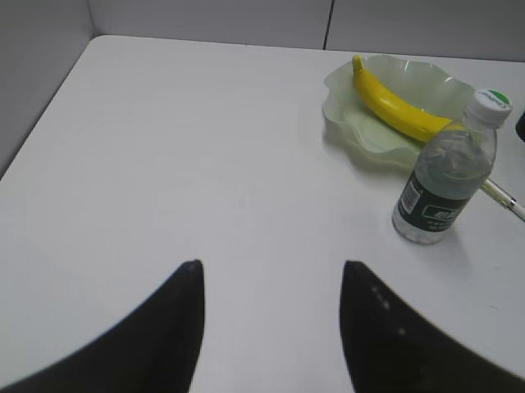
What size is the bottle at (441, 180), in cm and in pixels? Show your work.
Physical size ≈ 16.7 cm
Edge pixels: (402, 235), (504, 95)
Size in the image = √((504 - 402)² + (235 - 95)²) = 173 px
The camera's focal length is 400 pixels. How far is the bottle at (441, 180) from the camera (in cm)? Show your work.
Depth = focal length × physical size / size in the image = 400 × 16.7 / 173 = 38.6 cm
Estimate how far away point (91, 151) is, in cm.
49.3
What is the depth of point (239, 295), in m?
0.374
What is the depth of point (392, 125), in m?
0.547
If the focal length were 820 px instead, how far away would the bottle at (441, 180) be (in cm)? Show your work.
Depth = focal length × physical size / size in the image = 820 × 16.7 / 173 = 79.2 cm
